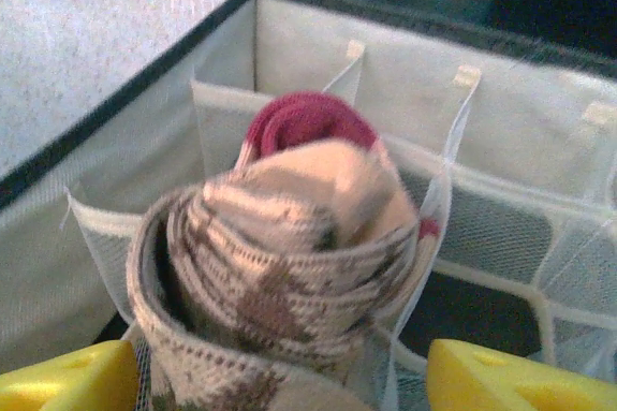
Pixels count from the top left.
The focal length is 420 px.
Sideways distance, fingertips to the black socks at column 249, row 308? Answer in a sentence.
I'd need a view that shows the black socks, and this one doesn't.

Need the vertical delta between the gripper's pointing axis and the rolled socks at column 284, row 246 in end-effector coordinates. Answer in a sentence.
The gripper's vertical error to the rolled socks at column 284, row 246, expressed in its own frame, is 2.2 cm up.

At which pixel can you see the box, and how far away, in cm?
column 38, row 257, 14.1 cm

